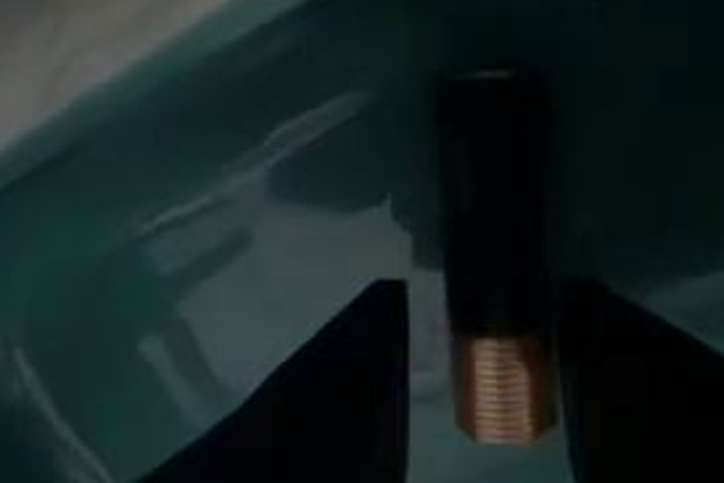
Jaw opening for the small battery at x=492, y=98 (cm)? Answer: It measures about 1.2 centimetres.
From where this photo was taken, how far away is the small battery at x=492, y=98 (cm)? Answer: Depth: 10.2 centimetres.
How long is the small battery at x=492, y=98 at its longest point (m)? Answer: I make the small battery at x=492, y=98 about 0.047 metres.
